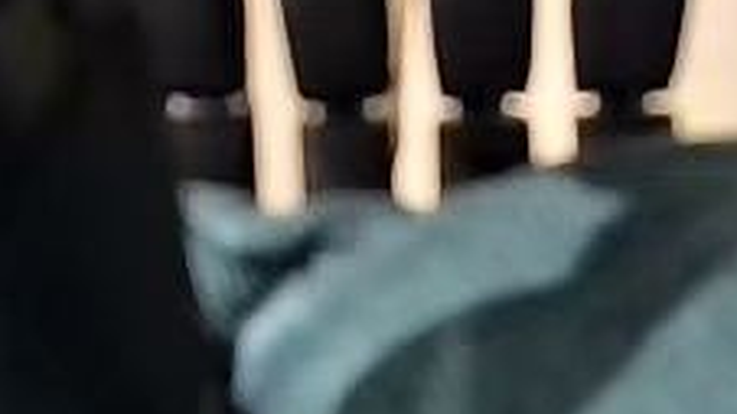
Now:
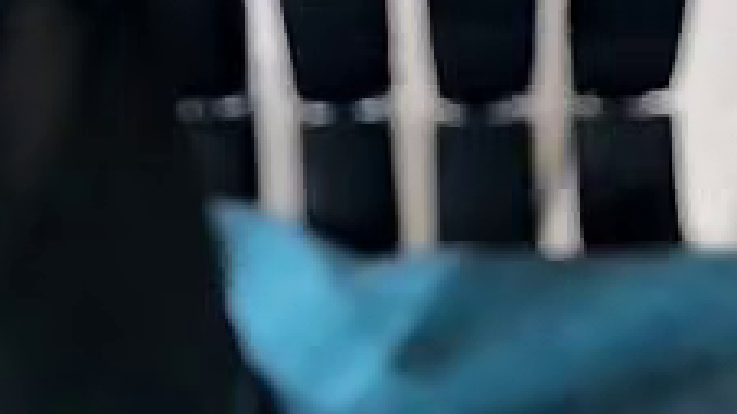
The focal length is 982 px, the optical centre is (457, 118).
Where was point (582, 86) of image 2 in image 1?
moved
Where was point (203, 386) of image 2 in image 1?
on the gripper
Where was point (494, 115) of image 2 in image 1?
moved
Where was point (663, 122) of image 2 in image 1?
on the gripper
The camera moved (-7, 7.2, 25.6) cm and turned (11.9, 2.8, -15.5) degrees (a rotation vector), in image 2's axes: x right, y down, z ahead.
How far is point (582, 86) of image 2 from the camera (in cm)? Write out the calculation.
Same point in image 1: it moved, so can't triangulate
Depth: about 12.3 cm
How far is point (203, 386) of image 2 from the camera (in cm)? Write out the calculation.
Same point in image 1: it moves with the camera, so can't triangulate
Depth: about 9.5 cm
